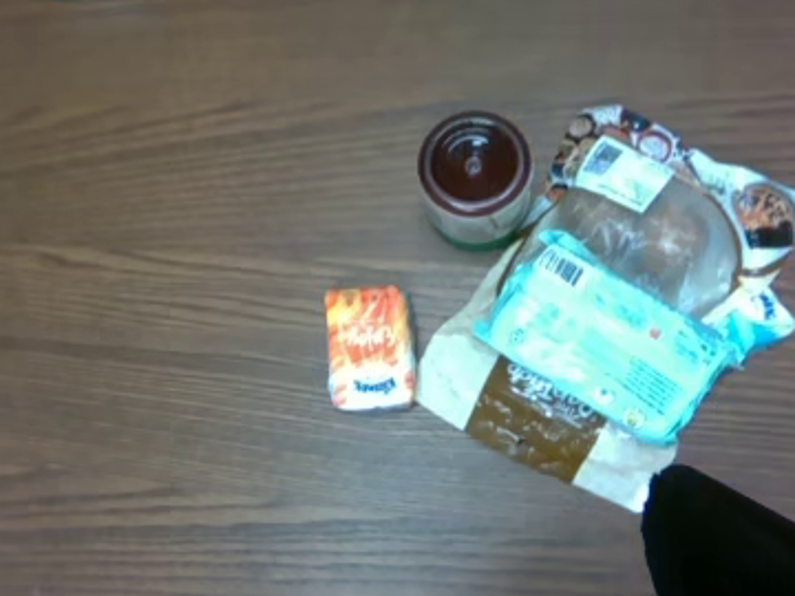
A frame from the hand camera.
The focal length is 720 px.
Check whether the orange packet sits less than 16 centimeters away from the jaw tips. Yes or no?
Answer:
No.
